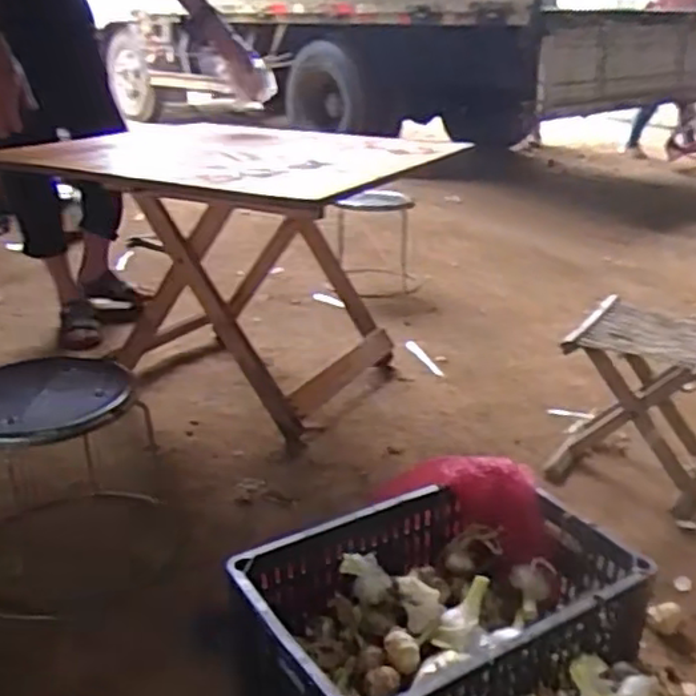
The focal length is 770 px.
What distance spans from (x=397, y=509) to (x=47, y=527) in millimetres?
680

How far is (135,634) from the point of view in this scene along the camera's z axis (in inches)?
43.79

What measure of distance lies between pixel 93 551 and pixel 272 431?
0.476 meters

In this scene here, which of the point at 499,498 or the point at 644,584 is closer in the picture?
the point at 644,584

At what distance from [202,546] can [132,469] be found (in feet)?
0.842

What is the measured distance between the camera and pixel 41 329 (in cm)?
222.9

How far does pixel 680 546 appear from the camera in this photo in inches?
51.46

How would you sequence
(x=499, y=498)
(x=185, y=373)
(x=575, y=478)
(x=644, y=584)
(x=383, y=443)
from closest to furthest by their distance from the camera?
(x=644, y=584)
(x=499, y=498)
(x=575, y=478)
(x=383, y=443)
(x=185, y=373)

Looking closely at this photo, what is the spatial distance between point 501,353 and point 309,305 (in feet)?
2.219

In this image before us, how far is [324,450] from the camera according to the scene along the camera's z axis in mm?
1671

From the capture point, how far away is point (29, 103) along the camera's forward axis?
1.598 metres

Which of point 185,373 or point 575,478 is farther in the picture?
point 185,373

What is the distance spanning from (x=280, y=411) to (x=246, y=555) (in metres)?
0.753

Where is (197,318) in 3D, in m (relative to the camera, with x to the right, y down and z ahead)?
(-0.386, -0.074, 2.025)

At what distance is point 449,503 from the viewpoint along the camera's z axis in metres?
1.065

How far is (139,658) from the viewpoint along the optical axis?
1.073 metres

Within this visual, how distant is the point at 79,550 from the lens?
1.333 m

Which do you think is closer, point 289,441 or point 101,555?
point 101,555

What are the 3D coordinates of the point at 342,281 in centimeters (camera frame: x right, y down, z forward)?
(-1.3, -17.1, 201.7)

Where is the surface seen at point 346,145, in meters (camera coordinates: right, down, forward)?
(-0.002, -0.484, 1.891)

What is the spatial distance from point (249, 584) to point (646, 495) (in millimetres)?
897

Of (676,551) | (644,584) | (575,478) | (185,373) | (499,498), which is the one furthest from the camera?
(185,373)

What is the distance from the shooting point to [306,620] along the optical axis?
38.50 inches
